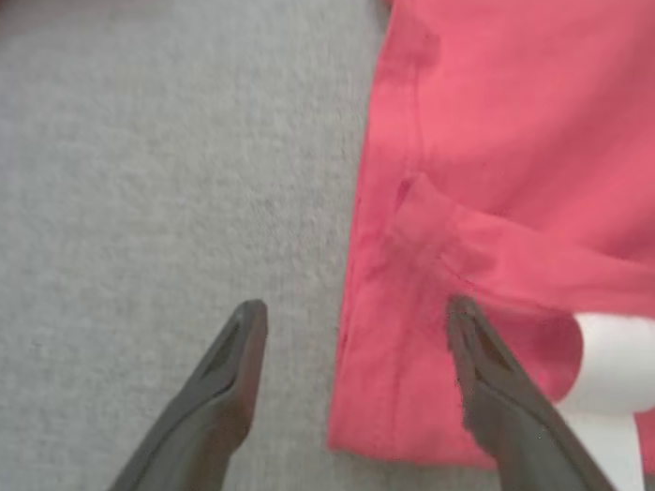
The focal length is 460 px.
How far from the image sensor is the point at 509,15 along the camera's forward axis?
180mm

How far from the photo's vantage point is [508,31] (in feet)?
0.576

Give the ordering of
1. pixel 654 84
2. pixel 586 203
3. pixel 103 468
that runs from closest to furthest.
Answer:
pixel 103 468 → pixel 586 203 → pixel 654 84

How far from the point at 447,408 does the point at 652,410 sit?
0.186 feet

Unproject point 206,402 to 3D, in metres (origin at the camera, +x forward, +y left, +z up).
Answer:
(0.076, 0.020, -0.026)

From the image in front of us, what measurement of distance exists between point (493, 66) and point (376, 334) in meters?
0.111

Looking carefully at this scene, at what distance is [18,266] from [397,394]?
0.380 ft

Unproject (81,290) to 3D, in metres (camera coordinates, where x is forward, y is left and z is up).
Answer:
(0.136, 0.071, -0.013)

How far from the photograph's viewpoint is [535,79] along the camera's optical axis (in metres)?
0.163

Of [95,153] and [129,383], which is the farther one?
[95,153]

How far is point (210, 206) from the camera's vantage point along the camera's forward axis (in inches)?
5.79

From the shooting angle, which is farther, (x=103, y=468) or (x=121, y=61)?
(x=121, y=61)

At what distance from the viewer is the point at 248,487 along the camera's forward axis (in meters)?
0.120

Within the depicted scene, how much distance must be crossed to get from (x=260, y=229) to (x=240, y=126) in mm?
40

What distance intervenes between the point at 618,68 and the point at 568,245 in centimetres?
8.5

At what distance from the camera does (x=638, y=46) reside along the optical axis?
169 millimetres

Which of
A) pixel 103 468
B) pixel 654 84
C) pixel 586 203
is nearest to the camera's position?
pixel 103 468

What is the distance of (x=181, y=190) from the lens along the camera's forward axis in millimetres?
149

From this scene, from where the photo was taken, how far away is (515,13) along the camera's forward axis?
18.0 cm

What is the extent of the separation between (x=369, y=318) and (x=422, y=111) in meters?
0.077

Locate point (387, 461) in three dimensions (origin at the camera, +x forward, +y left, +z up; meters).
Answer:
(0.123, -0.017, -0.060)

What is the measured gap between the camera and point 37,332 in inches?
5.17

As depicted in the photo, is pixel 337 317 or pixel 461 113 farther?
pixel 461 113
